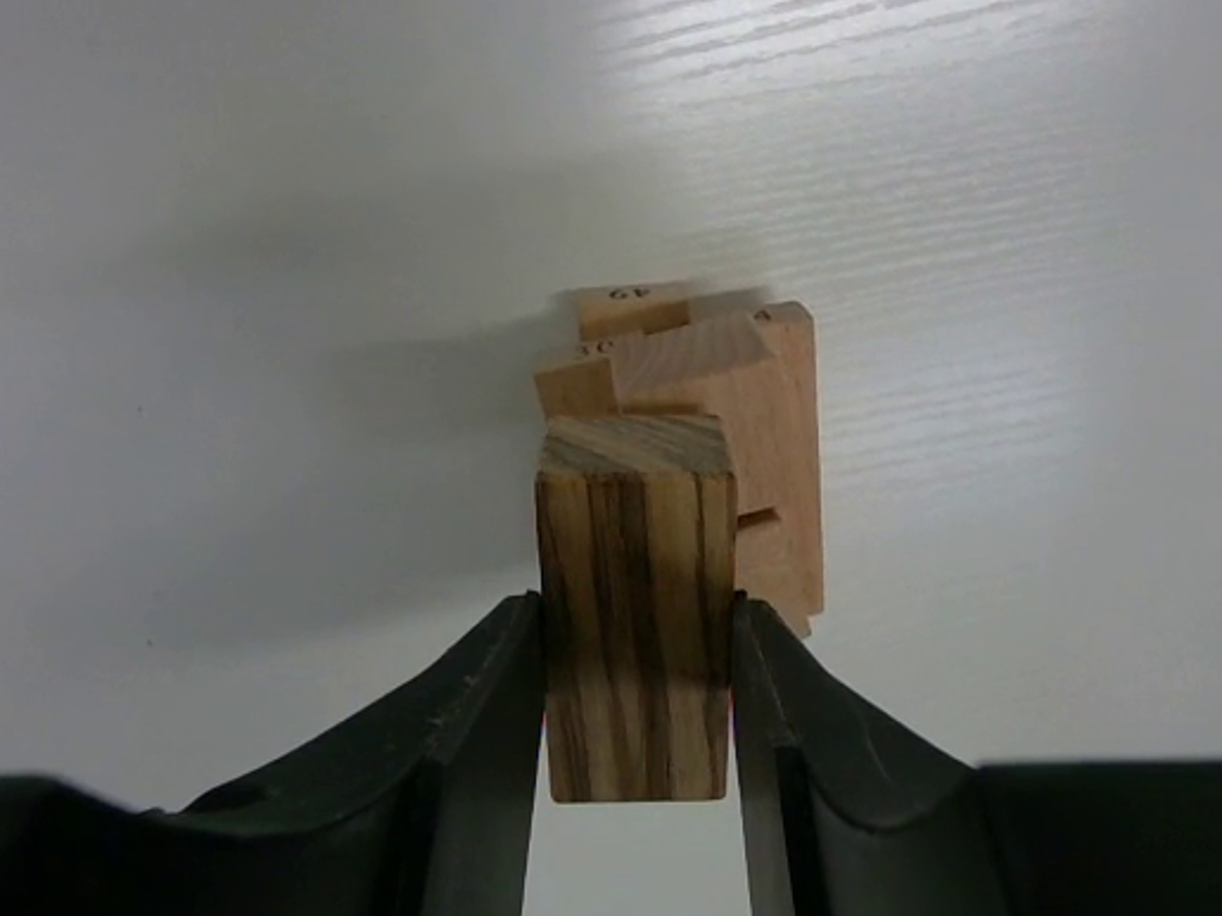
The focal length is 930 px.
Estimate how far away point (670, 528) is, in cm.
13.5
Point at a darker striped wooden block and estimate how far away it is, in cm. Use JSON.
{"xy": [634, 492], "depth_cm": 13.4}
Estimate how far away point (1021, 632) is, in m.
0.27
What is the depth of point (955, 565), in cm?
26.0
